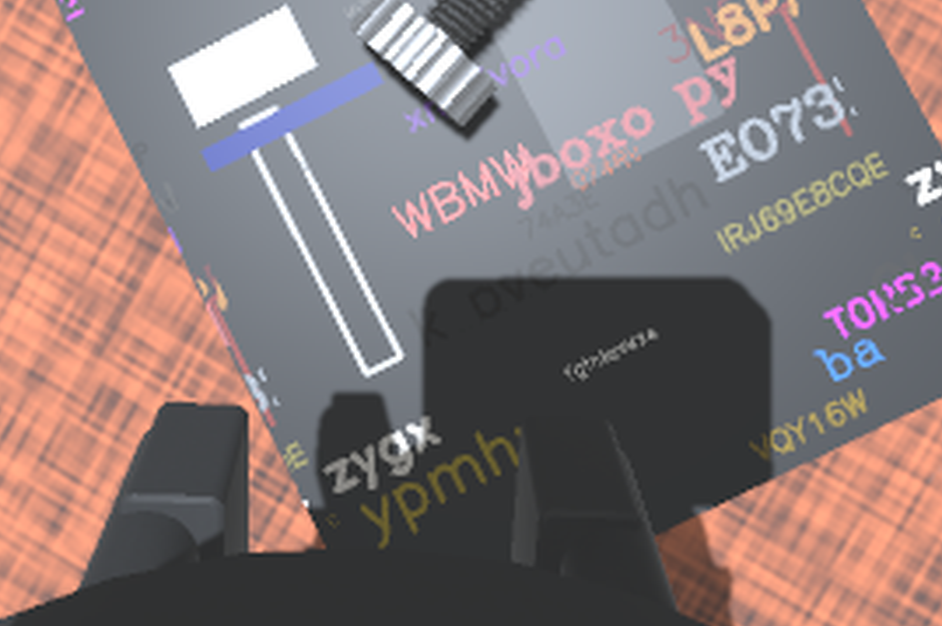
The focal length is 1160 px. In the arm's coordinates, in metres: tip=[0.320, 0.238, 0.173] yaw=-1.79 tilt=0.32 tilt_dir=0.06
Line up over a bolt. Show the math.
Bolt: at (456, 19)
Spot straight below the gripper: (430, 358)
Gap right in the picture: about 0.004 m
Gap up in the picture: about 0.066 m
Picture right, in the arm's axes = (cos(yaw), sin(yaw)) = (cos(-1.79), sin(-1.79)) = (-0.217, -0.976)
Picture up, in the arm's axes = (-sin(yaw), cos(yaw)) = (0.976, -0.217)
Move = gap right * picture right + gap up * picture up = 0.004 * (-0.217, -0.976) + 0.066 * (0.976, -0.217) = (0.064, -0.018) m
Goal = tip + move = (0.320, 0.238) + (0.064, -0.018) = (0.384, 0.220) m
Distance to move = sqrt(0.064^2 + (-0.018)^2) = 0.066 m
Lined up before moving (within 0.02 m)? 0.066 >= 0.02, so no
